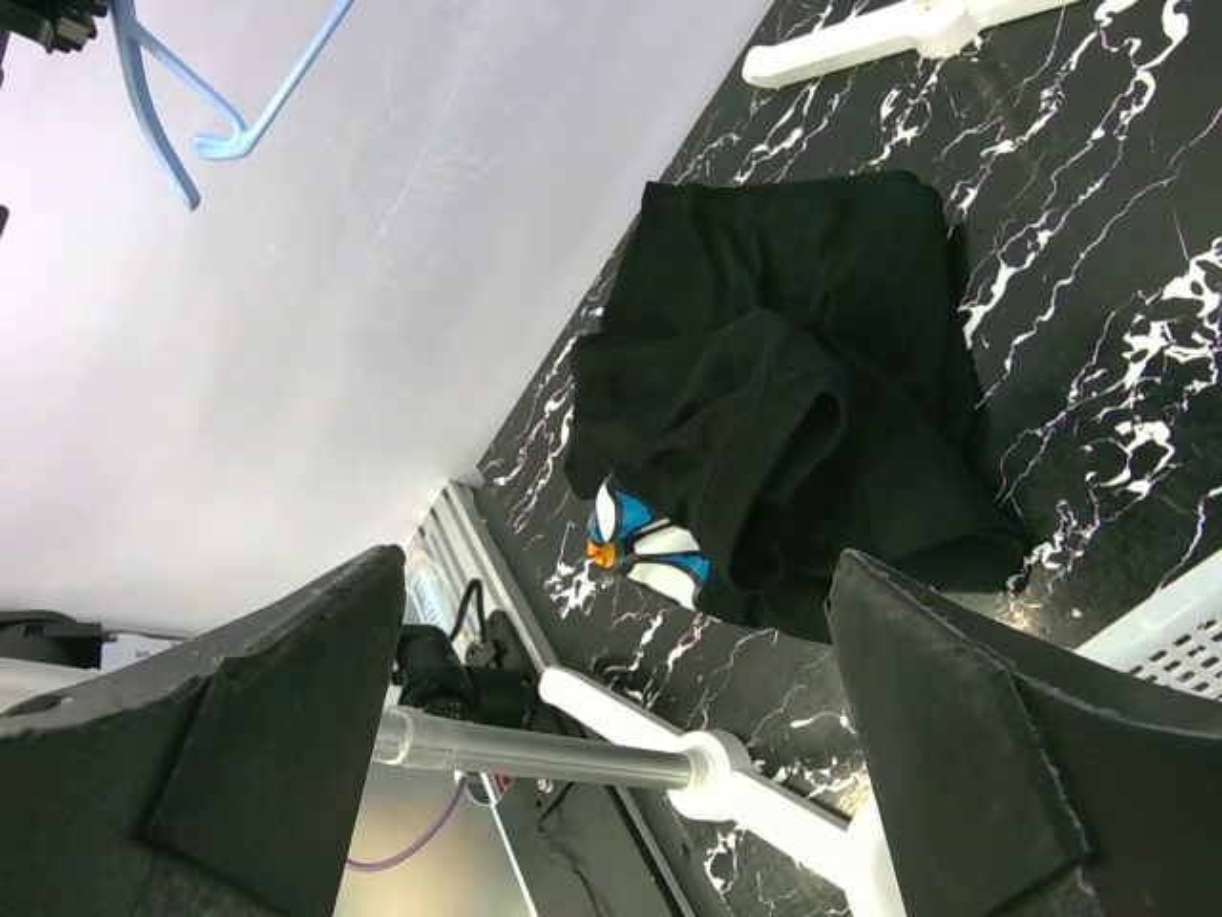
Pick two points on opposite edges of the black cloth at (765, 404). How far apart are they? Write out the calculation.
Actual size ≈ 30.6 cm
Opposite edges: (567, 453), (968, 355)
Size in pixels = sqrt((968 - 567)^2 + (453 - 355)^2) = 413 px
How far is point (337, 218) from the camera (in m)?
0.69
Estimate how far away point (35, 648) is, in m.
0.46
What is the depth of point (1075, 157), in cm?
46.5
